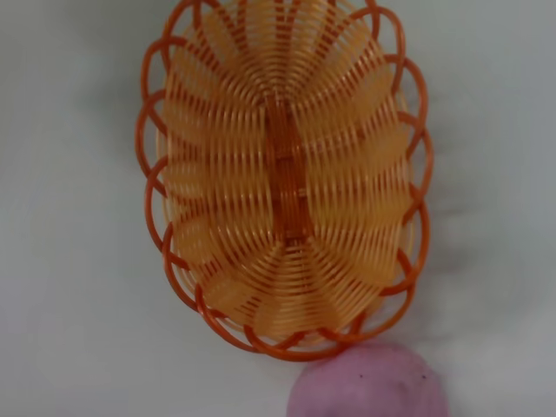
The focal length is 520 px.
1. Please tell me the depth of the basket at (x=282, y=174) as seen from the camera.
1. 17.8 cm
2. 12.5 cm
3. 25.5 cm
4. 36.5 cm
3
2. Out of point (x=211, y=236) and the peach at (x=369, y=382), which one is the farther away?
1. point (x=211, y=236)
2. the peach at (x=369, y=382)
1
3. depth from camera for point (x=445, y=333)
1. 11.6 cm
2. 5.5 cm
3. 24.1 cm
3
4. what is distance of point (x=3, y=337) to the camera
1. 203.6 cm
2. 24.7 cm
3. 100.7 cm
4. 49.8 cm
2
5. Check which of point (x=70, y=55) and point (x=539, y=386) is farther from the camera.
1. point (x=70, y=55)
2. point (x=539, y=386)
1
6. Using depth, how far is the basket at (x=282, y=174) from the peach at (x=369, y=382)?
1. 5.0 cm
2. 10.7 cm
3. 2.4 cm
2
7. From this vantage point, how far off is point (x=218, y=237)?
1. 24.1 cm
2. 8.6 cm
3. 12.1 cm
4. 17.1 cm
1
